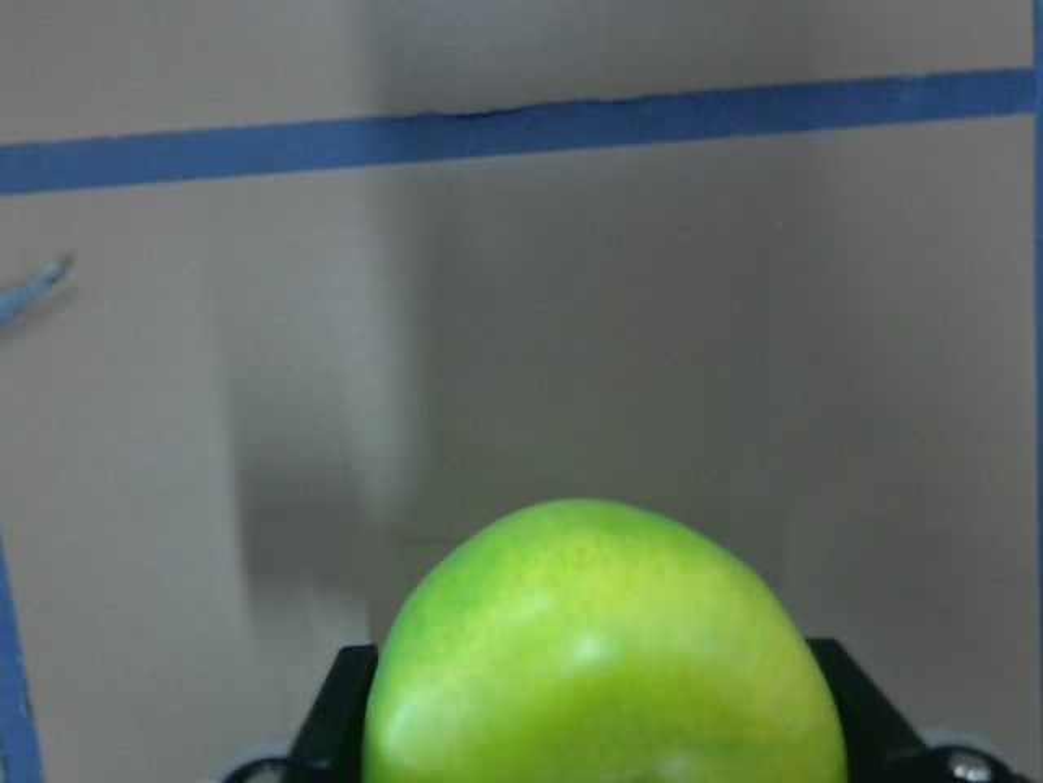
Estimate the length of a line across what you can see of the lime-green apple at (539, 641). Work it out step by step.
True size ~ 6.7 cm
Edges: (387, 641), (804, 641)
Apparent size = 804 - 387 = 417 px
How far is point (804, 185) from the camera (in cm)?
16.1
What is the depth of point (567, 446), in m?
0.164
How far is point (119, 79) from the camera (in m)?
0.150
